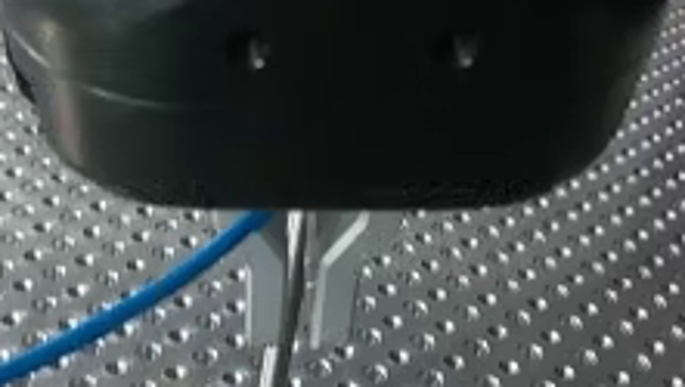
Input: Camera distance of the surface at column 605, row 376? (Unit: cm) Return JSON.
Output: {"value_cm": 35.1}
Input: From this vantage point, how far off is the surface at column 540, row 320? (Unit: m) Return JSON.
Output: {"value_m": 0.374}
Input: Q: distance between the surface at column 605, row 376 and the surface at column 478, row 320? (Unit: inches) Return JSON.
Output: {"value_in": 1.9}
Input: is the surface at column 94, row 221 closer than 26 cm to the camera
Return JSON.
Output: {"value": false}
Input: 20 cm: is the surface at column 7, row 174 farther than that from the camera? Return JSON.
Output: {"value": true}
